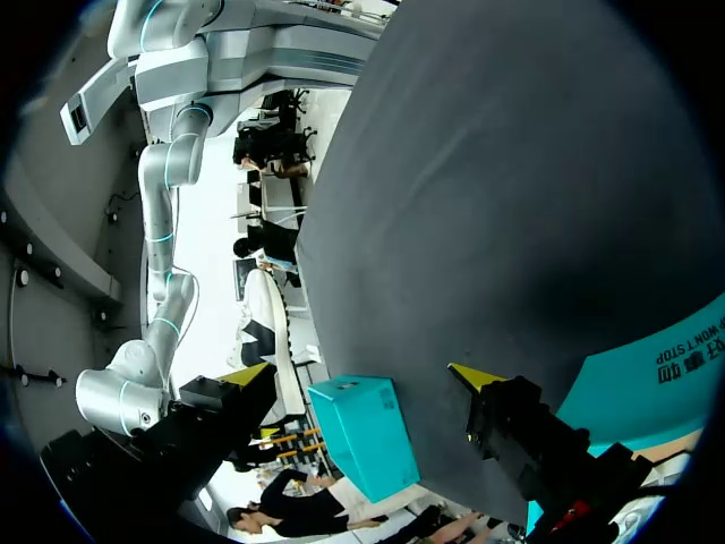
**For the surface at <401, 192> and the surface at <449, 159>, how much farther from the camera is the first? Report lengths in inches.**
Approx. 4.2 inches.

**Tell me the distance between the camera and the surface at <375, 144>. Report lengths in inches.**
Approx. 16.8 inches.

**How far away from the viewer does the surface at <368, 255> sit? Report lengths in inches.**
Approx. 20.6 inches.

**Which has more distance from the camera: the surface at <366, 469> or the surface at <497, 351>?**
The surface at <366, 469>.

